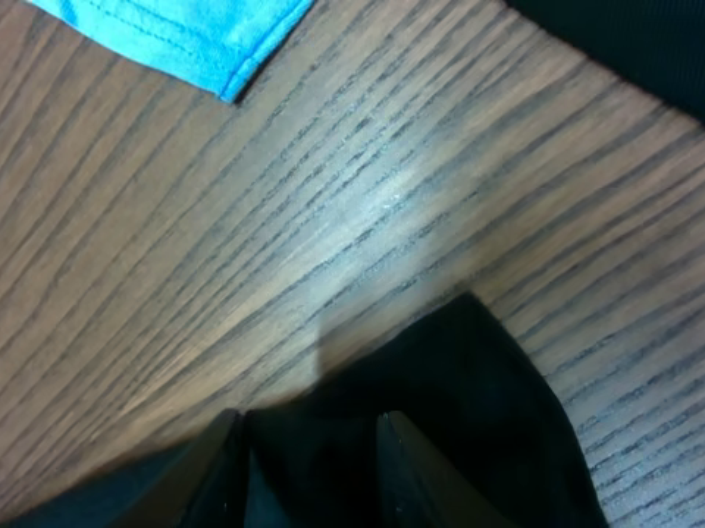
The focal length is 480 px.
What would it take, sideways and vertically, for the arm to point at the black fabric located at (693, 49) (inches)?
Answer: Right 3.2 in, up 2.8 in
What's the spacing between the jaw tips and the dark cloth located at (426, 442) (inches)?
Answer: 1.1 in
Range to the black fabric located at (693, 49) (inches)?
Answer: 4.0 in
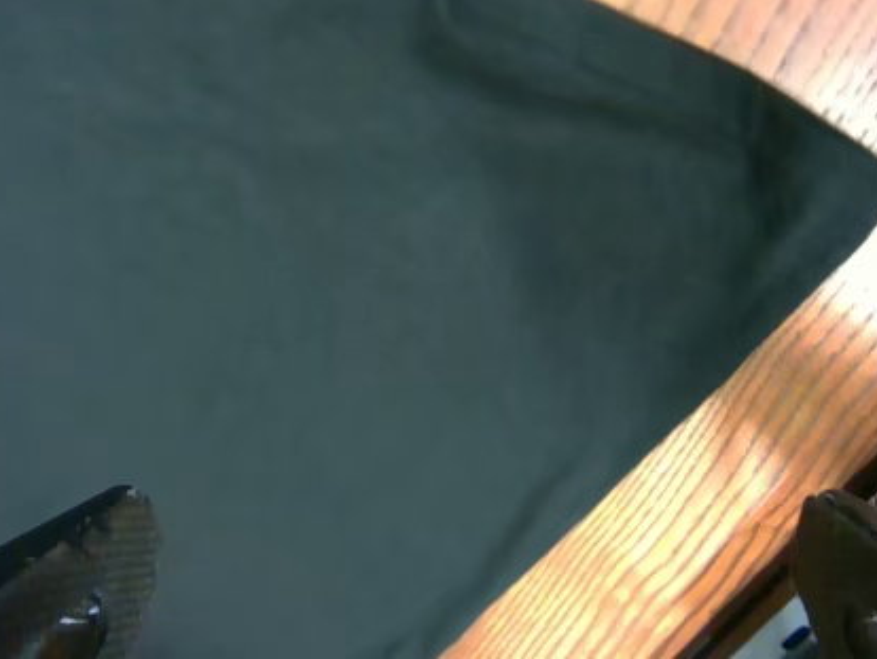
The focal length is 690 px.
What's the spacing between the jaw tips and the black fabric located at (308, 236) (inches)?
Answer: 7.3 in
